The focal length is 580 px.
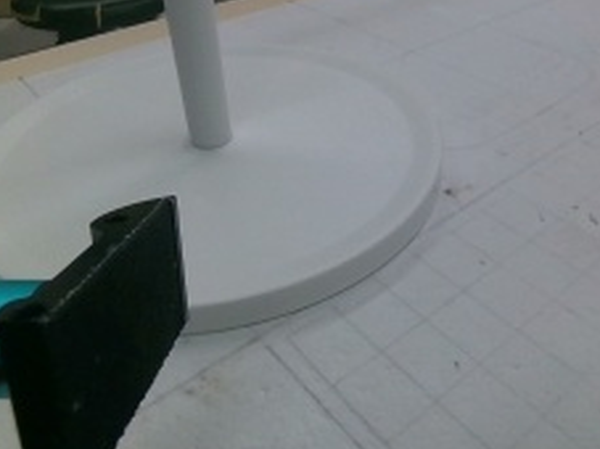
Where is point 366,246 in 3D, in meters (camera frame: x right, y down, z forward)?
(0.024, 0.008, 0.204)

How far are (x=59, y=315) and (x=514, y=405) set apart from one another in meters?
0.135

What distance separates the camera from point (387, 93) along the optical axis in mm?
293

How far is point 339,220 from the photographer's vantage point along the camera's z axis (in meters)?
0.216

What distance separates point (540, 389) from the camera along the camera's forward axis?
16.5cm

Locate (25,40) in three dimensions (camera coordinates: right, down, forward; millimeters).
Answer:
(-957, -647, 2084)

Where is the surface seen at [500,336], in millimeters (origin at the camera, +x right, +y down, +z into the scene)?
(65, 36, 181)

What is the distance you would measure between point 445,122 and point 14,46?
2.125 m

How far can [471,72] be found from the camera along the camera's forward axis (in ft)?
1.069

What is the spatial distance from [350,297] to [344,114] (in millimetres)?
110

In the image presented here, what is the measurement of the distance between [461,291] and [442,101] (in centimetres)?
14.0

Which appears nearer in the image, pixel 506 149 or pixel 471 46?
pixel 506 149

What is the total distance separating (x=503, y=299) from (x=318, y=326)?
0.064m

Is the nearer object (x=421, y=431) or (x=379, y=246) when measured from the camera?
(x=421, y=431)

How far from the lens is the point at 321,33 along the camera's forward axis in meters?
0.384

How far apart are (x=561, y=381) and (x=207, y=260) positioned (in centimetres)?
12.1

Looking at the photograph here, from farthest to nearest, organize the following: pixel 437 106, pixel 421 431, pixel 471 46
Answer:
1. pixel 471 46
2. pixel 437 106
3. pixel 421 431

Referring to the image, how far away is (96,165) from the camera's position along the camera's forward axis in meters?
0.255

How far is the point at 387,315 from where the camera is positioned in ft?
0.630

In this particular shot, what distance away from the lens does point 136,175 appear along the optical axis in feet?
0.810

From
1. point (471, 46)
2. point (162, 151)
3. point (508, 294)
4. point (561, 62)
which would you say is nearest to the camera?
point (508, 294)

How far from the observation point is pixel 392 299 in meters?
0.197

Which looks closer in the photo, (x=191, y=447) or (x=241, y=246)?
(x=191, y=447)
